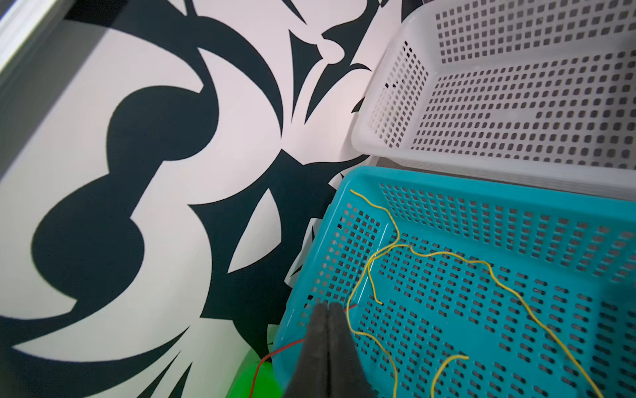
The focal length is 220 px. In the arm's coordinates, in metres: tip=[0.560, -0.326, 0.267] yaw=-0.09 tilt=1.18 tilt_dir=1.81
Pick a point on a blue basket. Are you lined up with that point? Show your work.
Blue basket: pixel (555, 241)
Going straight down, the gripper lands at: (453, 339)
Offset right in the image ≈ 0.113 m
Offset up in the image ≈ 0.065 m
Image right, in the arm's axes = (cos(yaw), sin(yaw)) = (cos(-0.09), sin(-0.09)) = (0.996, -0.090)
Image up, in the arm's axes = (-sin(yaw), cos(yaw)) = (0.090, 0.996)
Move = offset right × image right + offset up × image up = 0.113 × (0.996, -0.090) + 0.065 × (0.090, 0.996) = (0.118, 0.055) m
Target = tip + move = (0.560, -0.326) + (0.118, 0.055) = (0.678, -0.271) m
Length of the move = √(0.118² + 0.055²) = 0.130 m
Lined up (within 0.02 m)? 0.130 ≥ 0.02, so no
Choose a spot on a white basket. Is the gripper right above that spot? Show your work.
White basket: pixel (502, 92)
Going straight down, the gripper lands at: (453, 339)
Offset right in the image ≈ 0.154 m
Offset up in the image ≈ 0.286 m
Image right, in the arm's axes = (cos(yaw), sin(yaw)) = (cos(-0.09), sin(-0.09)) = (0.996, -0.090)
Image up, in the arm's axes = (-sin(yaw), cos(yaw)) = (0.090, 0.996)
Move = offset right × image right + offset up × image up = 0.154 × (0.996, -0.090) + 0.286 × (0.090, 0.996) = (0.179, 0.271) m
Target = tip + move = (0.560, -0.326) + (0.179, 0.271) = (0.739, -0.055) m
Length of the move = √(0.179² + 0.271²) = 0.325 m
Lined up (within 0.02 m)? 0.325 ≥ 0.02, so no
